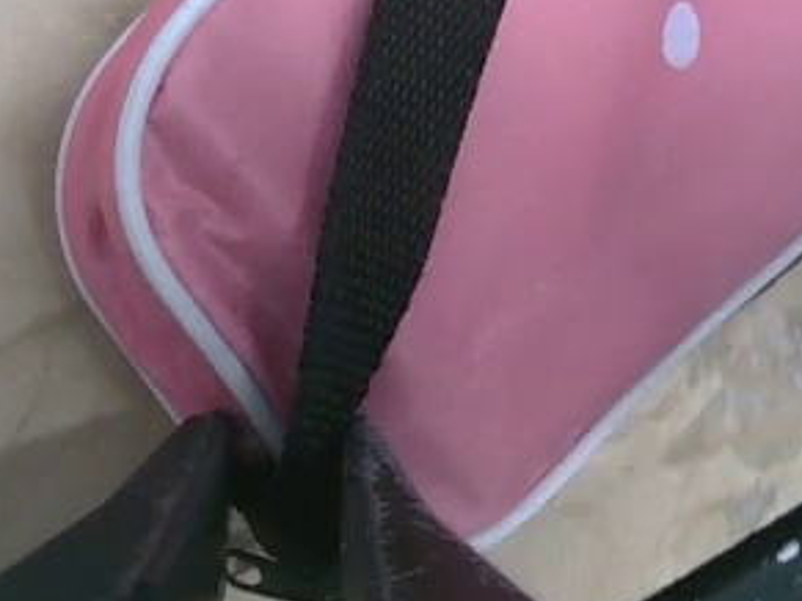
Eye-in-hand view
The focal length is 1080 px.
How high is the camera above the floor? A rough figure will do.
6 inches.
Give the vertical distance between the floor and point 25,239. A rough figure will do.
0 inches.
